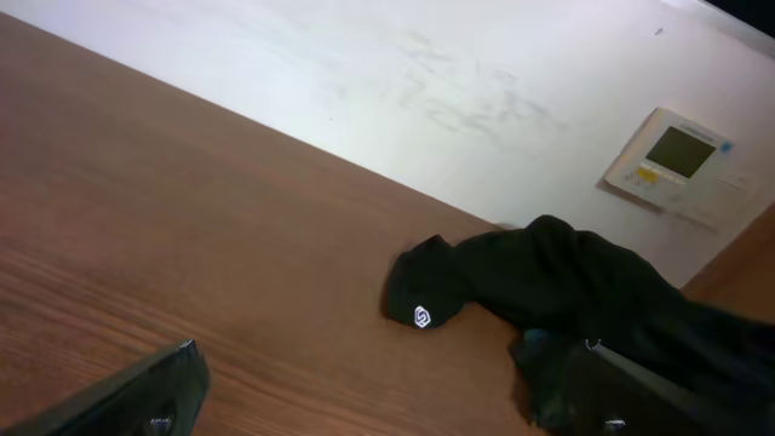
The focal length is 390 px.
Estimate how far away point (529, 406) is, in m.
0.344
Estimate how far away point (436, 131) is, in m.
0.596
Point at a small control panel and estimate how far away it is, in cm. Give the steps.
Location: (673, 158)
Endpoints: (660, 206), (698, 125)
Apparent size = sqrt((698 - 660)^2 + (206 - 125)^2) = 89 px
Actual size: about 13.2 cm
Depth = focal length * actual size / apparent size = 390 * 13.2 / 89 = 57.8 cm
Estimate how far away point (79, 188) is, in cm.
33.7
